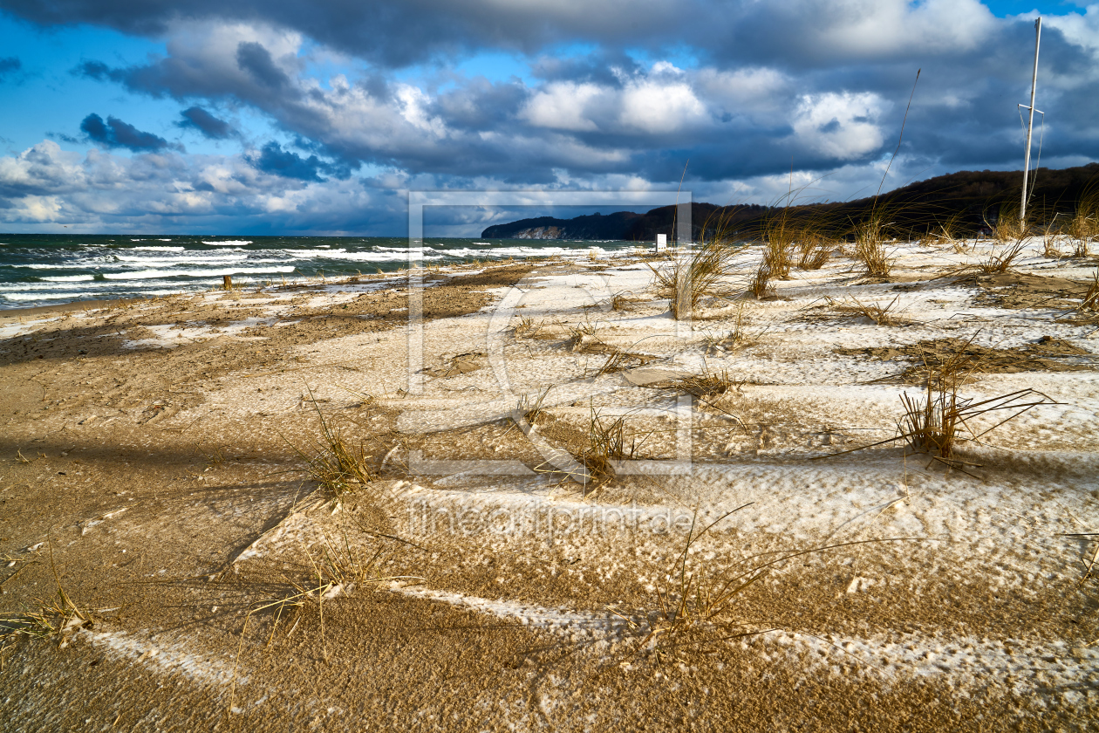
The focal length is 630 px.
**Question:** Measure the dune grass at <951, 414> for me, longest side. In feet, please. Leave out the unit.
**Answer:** 2.3

